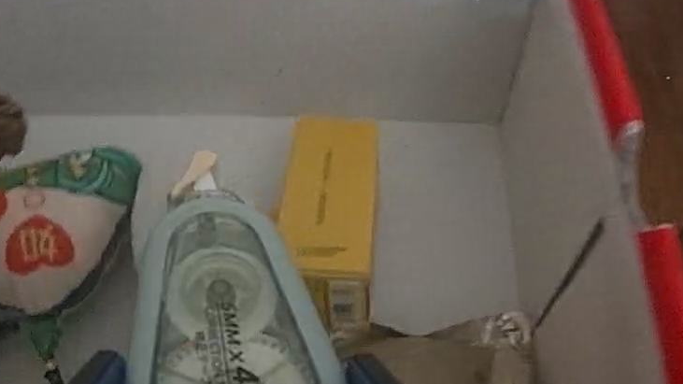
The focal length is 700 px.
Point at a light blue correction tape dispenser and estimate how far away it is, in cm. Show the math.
Pixel: (233, 345)
Edges: (130, 339), (341, 364)
Size in pixels = sqrt((341 - 130)^2 + (364 - 339)^2) = 212 px
Physical size ≈ 4.3 cm
Depth = focal length * physical size / size in pixels = 700 * 4.3 / 212 = 14.2 cm
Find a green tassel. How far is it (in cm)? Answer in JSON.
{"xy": [41, 233], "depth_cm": 22.2}
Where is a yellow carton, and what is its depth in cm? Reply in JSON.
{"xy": [331, 205], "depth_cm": 22.1}
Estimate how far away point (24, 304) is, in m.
0.218
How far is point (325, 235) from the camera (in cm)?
21.3
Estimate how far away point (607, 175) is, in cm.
15.6
